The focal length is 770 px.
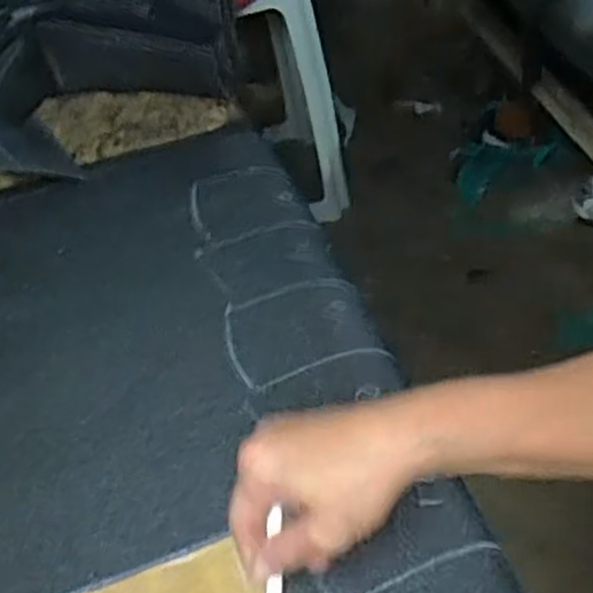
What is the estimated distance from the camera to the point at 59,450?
0.484 meters

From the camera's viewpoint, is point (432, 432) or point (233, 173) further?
point (233, 173)

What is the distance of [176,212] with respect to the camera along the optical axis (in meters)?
0.624

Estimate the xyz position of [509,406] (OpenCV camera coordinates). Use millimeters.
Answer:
(99, 51, 350)

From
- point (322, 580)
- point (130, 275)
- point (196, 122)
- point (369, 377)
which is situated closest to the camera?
point (322, 580)

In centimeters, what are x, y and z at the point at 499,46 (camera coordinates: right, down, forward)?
(48.7, -59.8, 182.4)

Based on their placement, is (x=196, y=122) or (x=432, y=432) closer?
(x=432, y=432)

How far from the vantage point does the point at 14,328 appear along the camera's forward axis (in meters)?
0.558

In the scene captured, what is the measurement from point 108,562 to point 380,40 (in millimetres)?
1632

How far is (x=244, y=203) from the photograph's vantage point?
2.036ft

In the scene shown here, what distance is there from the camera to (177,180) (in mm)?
647

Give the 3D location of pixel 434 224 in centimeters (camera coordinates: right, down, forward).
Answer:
(32.5, -17.0, 179.5)

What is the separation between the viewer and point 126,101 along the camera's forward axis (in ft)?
2.511

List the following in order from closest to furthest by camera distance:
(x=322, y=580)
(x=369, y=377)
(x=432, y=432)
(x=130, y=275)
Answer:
(x=432, y=432)
(x=322, y=580)
(x=369, y=377)
(x=130, y=275)

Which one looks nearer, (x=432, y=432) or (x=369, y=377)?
(x=432, y=432)

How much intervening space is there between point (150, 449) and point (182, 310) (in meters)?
0.119

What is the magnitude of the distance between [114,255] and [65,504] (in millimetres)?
216

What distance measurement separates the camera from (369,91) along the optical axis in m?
1.897

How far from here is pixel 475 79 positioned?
6.227 ft

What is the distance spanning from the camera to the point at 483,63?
187.0 cm

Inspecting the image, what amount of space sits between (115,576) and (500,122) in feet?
5.839

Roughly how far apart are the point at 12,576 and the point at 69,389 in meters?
0.128

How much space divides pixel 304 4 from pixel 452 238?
0.639 metres
